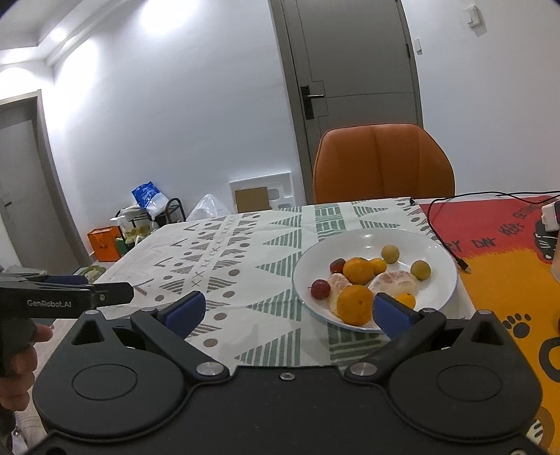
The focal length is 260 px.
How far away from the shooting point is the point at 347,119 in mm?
1615

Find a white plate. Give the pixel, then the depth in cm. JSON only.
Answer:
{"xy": [350, 245], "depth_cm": 39.3}

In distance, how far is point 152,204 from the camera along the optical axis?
6.155 feet

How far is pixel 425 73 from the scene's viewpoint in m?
1.26

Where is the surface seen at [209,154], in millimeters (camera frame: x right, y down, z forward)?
(-581, -579, 1845)

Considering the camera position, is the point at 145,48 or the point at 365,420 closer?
the point at 365,420

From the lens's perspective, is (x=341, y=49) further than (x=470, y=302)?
Yes

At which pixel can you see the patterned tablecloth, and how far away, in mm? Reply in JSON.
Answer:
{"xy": [244, 266], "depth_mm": 427}

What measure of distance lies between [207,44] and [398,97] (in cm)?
139.6

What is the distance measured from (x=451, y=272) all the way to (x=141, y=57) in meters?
2.37

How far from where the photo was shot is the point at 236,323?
1.041ft

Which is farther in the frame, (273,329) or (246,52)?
(246,52)

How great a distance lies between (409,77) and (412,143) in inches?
41.73

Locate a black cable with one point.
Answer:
[461, 262]

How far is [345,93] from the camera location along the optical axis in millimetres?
1538

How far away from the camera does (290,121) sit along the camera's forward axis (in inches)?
65.93

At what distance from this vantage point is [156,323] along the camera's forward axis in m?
0.08

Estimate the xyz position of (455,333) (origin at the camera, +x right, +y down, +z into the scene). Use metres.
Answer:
(0.059, 0.036, 0.073)

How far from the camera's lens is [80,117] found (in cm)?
177.7

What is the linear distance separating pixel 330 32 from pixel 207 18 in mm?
907
